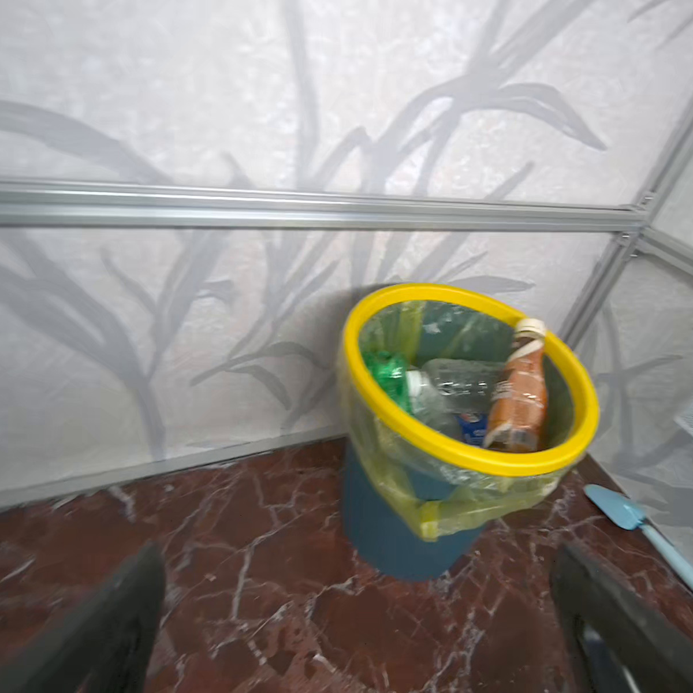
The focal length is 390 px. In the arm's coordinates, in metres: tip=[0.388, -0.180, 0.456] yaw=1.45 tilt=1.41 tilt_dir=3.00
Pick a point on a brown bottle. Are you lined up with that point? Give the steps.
Brown bottle: at (515, 427)
Spot straight below the gripper: below the image
Gap right in the image ≈ 0.200 m
Gap up in the image ≈ 0.235 m
Image right, in the arm's axes = (cos(yaw), sin(yaw)) = (cos(1.45), sin(1.45)) = (0.121, 0.993)
Image up, in the arm's axes = (-sin(yaw), cos(yaw)) = (-0.993, 0.121)
Move = gap right · image right + gap up · image up = 0.200 · (0.121, 0.993) + 0.235 · (-0.993, 0.121) = (-0.209, 0.227) m
Target = tip + move = (0.388, -0.180) + (-0.209, 0.227) = (0.179, 0.047) m
Length of the move = √((-0.209)² + 0.227²) = 0.309 m
Lined up (within 0.02 m)? 0.309 ≥ 0.02, so no
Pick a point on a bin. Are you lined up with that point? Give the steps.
Bin: at (442, 474)
Spot straight below the gripper: below the image
Gap right in the image ≈ 0.102 m
Gap up in the image ≈ 0.158 m
Image right, in the arm's axes = (cos(yaw), sin(yaw)) = (cos(1.45), sin(1.45)) = (0.121, 0.993)
Image up, in the arm's axes = (-sin(yaw), cos(yaw)) = (-0.993, 0.121)
Move = gap right · image right + gap up · image up = 0.102 · (0.121, 0.993) + 0.158 · (-0.993, 0.121) = (-0.145, 0.120) m
Target = tip + move = (0.388, -0.180) + (-0.145, 0.120) = (0.243, -0.060) m
Length of the move = √((-0.145)² + 0.120²) = 0.188 m
Lined up (within 0.02 m)? 0.188 ≥ 0.02, so no
